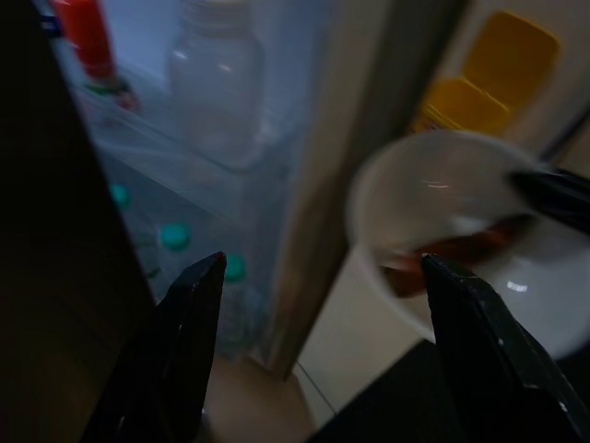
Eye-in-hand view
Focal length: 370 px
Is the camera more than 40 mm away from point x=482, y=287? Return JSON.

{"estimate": true}

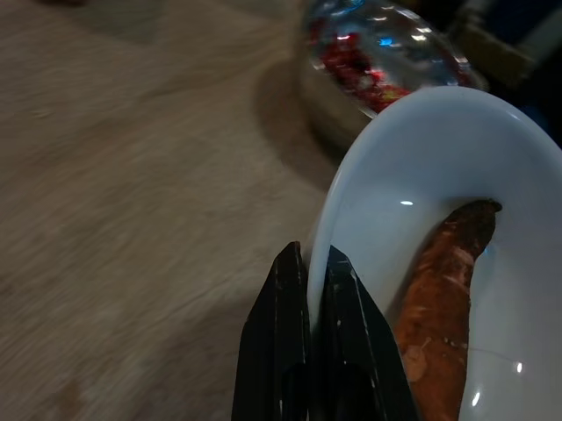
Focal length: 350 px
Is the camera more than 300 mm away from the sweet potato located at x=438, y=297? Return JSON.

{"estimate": false}

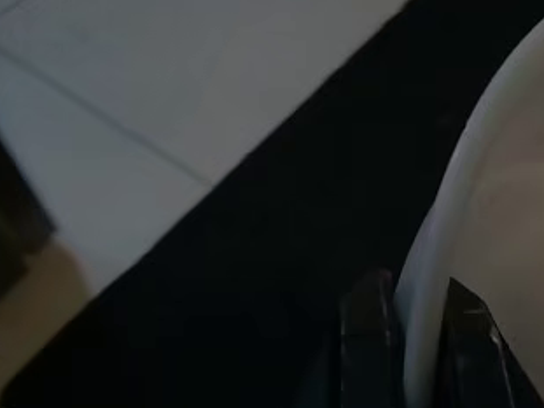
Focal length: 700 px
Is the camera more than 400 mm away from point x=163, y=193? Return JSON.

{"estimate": true}

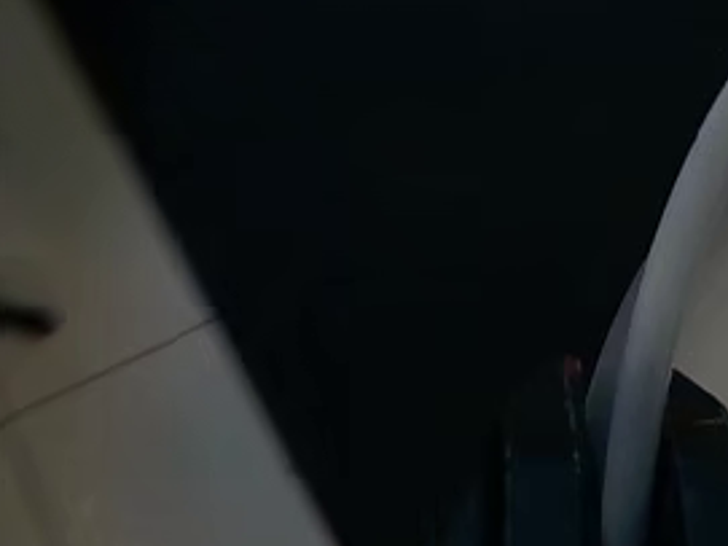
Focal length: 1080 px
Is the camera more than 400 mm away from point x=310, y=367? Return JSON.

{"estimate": true}

